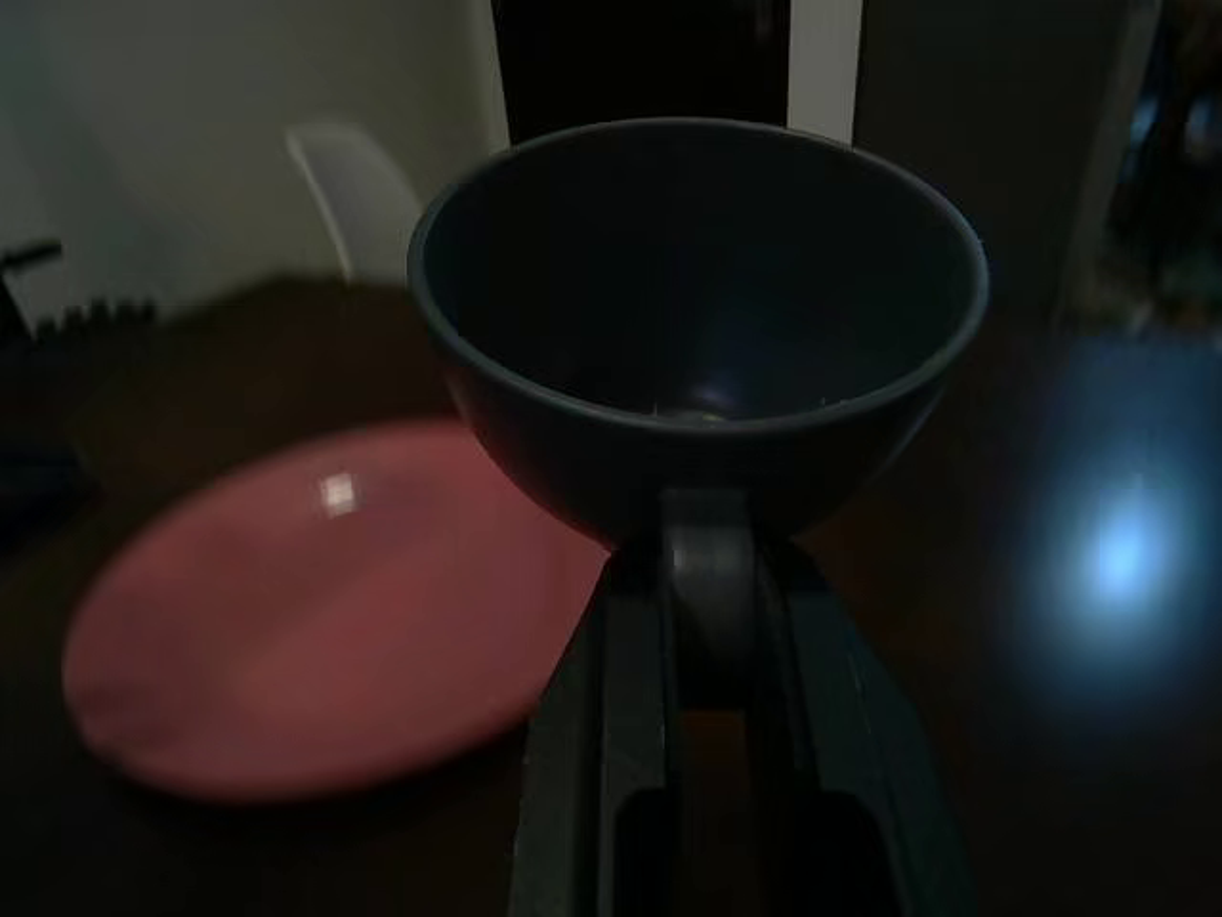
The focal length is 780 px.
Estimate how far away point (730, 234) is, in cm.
15.7
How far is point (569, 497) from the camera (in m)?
0.11
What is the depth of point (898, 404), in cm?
9.6
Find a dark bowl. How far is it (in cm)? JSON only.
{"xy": [673, 300], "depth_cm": 16.7}
